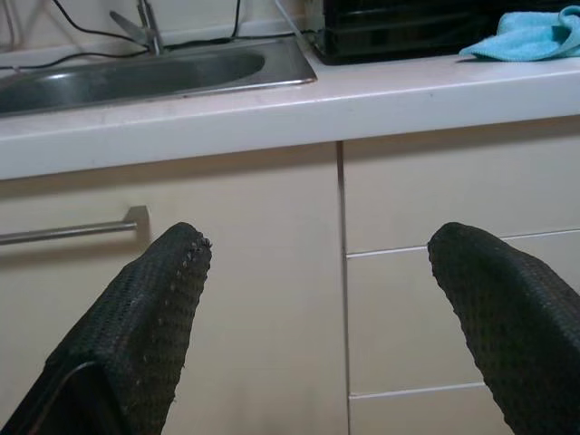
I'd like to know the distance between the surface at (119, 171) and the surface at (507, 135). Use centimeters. The distance is about 35.2cm.
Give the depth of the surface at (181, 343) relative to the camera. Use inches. Close to 3.2in.
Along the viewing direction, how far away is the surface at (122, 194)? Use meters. The camera is 0.340m from the surface at (122, 194).
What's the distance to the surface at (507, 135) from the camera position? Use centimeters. Approximately 33.3cm.
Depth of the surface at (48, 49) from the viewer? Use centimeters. 78.1cm.
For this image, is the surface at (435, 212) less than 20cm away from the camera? nope
